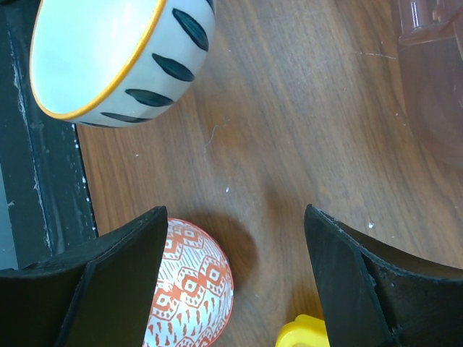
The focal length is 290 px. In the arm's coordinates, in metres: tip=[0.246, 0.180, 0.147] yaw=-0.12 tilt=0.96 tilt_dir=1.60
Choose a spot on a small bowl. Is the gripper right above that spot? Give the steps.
Small bowl: pixel (113, 61)
Spot straight below the gripper: (264, 205)
Error right in the image ≈ -0.072 m
Error up in the image ≈ 0.086 m
Image right, in the arm's axes = (cos(yaw), sin(yaw)) = (cos(-0.12), sin(-0.12)) = (0.993, -0.120)
Image up, in the arm's axes = (-sin(yaw), cos(yaw)) = (0.120, 0.993)
Move = error right × image right + error up × image up = -0.072 × (0.993, -0.120) + 0.086 × (0.120, 0.993) = (-0.061, 0.094) m
Target = tip + move = (0.246, 0.180) + (-0.061, 0.094) = (0.185, 0.274) m
Length of the move = √((-0.061)² + 0.094²) = 0.112 m
Lined up (within 0.02 m)? 0.112 ≥ 0.02, so no
